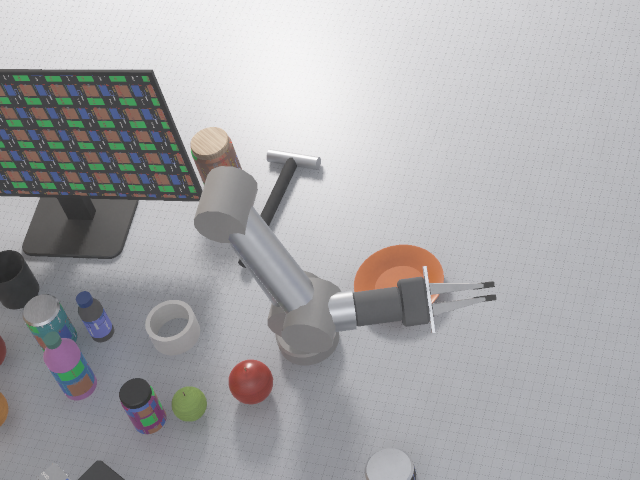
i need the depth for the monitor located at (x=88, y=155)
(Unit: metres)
2.82 m.
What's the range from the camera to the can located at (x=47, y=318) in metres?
2.75 m.
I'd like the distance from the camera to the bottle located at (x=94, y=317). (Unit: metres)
2.77 m.
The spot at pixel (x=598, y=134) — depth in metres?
2.90 m.
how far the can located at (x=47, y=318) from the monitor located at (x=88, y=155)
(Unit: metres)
0.32 m.
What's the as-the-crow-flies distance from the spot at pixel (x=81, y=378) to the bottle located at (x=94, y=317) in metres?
0.12 m.
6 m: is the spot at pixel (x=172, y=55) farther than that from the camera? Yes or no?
No.
